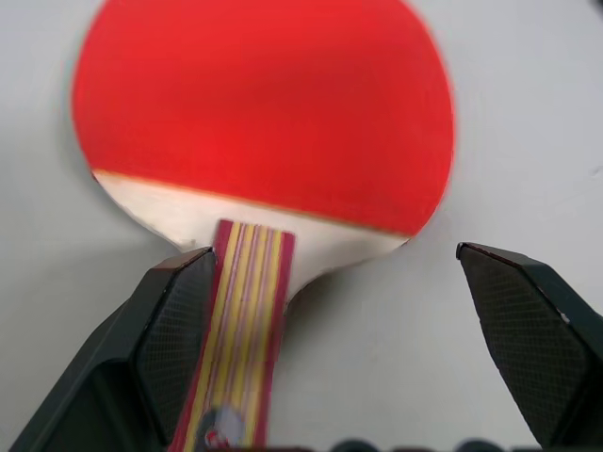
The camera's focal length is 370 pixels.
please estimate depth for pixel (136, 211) The depth is 114 millimetres.
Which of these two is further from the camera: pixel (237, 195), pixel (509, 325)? Pixel (237, 195) is deeper.
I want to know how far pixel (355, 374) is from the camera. Close to 116 millimetres.
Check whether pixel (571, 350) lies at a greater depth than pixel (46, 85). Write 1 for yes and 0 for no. 0
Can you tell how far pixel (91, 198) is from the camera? About 122 millimetres.
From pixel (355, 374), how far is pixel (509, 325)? About 52 millimetres.
